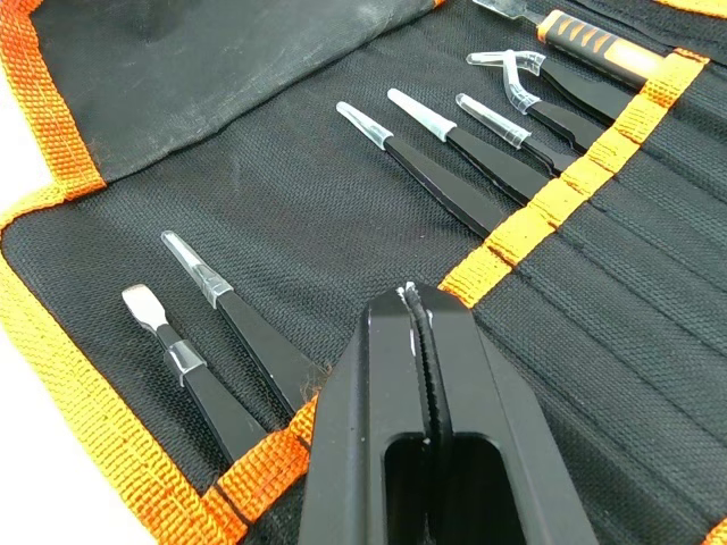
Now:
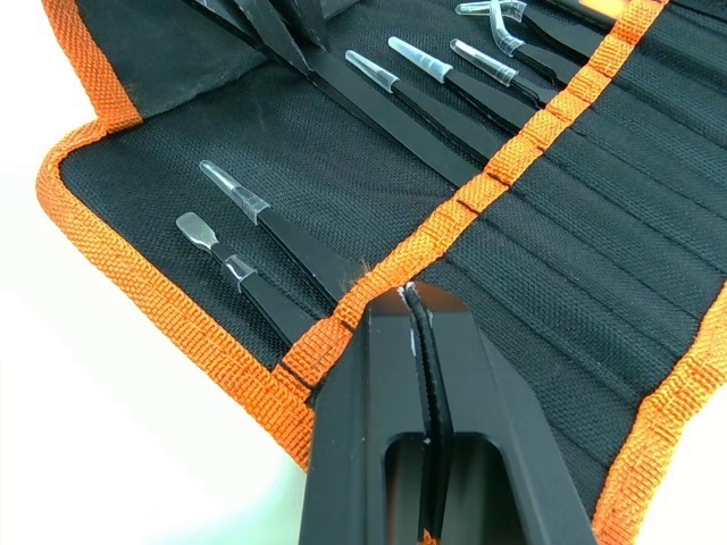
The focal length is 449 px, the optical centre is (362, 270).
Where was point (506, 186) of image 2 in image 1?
[509, 266]
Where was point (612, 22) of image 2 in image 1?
[642, 81]
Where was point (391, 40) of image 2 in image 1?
[391, 92]
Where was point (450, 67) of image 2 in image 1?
[454, 125]
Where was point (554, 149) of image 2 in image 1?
[569, 226]
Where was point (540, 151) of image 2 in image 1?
[551, 228]
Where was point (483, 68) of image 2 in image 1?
[491, 127]
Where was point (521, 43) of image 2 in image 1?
[537, 100]
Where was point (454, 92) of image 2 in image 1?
[457, 153]
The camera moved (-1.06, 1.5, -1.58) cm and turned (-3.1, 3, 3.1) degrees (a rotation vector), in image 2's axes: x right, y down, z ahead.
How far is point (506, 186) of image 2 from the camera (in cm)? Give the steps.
Match in image 1: (509, 266)
Lens distortion: small
Without the rotation = (509, 266) rotated by (3.1, -3, -3.1) degrees = (483, 235)
Parallax in y = 235 - 186 = 49 px
Pixels from centre = 235 - 270 = -35 px
Depth = (focal length * move down - pixels from centre * move ahead) / parallax = (449 * 1.5 - (-35) * (-1.58)) / 49 = (673.5 - 55.3) / 49 = 618.2 / 49 = 12.6 cm
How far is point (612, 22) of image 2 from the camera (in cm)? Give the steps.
Match in image 1: (642, 81)
Lens distortion: small
Without the rotation = (642, 81) rotated by (3.1, -3, -3.1) degrees = (606, 44)
Parallax in y = 44 - 22 = 22 px
Pixels from centre = 44 - 270 = -226 px
Depth = (focal length * move down - pixels from centre * move ahead) / parallax = (449 * 1.5 - (-226) * (-1.58)) / 22 = (673.5 - 357.08) / 22 = 316.42 / 22 = 14.4 cm
